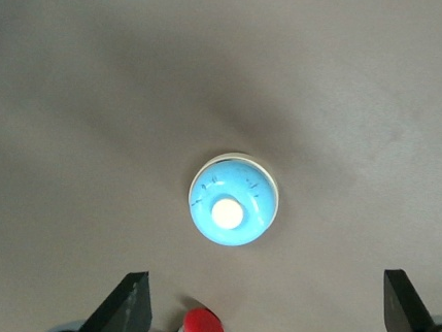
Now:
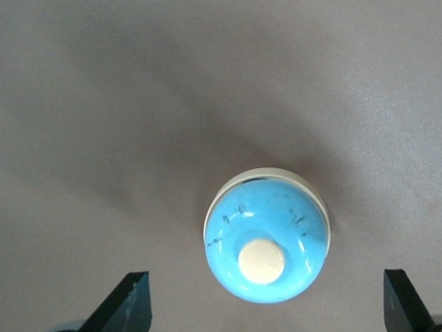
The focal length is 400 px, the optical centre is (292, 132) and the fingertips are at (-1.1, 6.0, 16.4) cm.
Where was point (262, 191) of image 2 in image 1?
[228, 167]
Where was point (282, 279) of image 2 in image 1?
[243, 227]
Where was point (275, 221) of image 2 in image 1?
[237, 187]
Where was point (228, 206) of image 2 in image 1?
[205, 178]
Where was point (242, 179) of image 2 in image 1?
[216, 160]
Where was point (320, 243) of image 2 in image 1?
[269, 202]
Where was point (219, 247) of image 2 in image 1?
[200, 206]
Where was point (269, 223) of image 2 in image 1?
[233, 188]
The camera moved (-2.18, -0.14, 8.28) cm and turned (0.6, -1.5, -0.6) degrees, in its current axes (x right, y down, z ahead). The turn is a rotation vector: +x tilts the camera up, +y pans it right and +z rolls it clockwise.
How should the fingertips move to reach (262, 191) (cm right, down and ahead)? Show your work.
Same point in image 1: (228, 167)
Lens distortion: small
With the camera's turn undone = (228, 167) rotated by (-0.6, 1.5, 0.6) degrees = (238, 170)
Shift in x = 238 - 262 = -24 px
Pixels from centre = 238 - 292 = -54 px
Depth = (focal length * move right - pixels from centre * move ahead) / shift = (400 * (-2.18) - (-54) * 8.28) / (-24) = (-872 - (-447.12)) / (-24) = -424.88 / (-24) = 17.7 cm
Right of the camera = (x - centre x) * depth / focal length = (262 - 292) * 17.7 / 400 = -1.3 cm
Down from the camera = (y - centre y) * depth / focal length = (191 - 132) * 17.7 / 400 = 2.6 cm
From the fingertips = (right, down, depth) - fingertips = (-1.3, 2.6, 17.7) - (-1.1, 6.0, 16.4) = (-0.2, -3.4, 1.3) cm
Is that point where the fingertips would close? no
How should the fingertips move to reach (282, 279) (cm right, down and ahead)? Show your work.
Same point in image 1: (243, 227)
Lens distortion: small
With the camera's turn undone = (243, 227) rotated by (-0.6, 1.5, 0.6) degrees = (252, 231)
Shift in y = 231 - 279 = -48 px
Pixels from centre = 231 - 132 = 99 px
Depth = (focal length * move down - pixels from centre * move ahead) / shift = (400 * (-0.14) - 99 * 8.28) / (-48) = (-56 - 819.72) / (-48) = -875.72 / (-48) = 18.2 cm
Right of the camera = (x - centre x) * depth / focal length = (282 - 292) * 18.2 / 400 = -0.5 cm
Down from the camera = (y - centre y) * depth / focal length = (279 - 132) * 18.2 / 400 = 6.7 cm
From the fingertips = (right, down, depth) - fingertips = (-0.5, 6.7, 18.2) - (-1.1, 6.0, 16.4) = (0.6, 0.7, 1.8) cm
Is that point where the fingertips would close? no
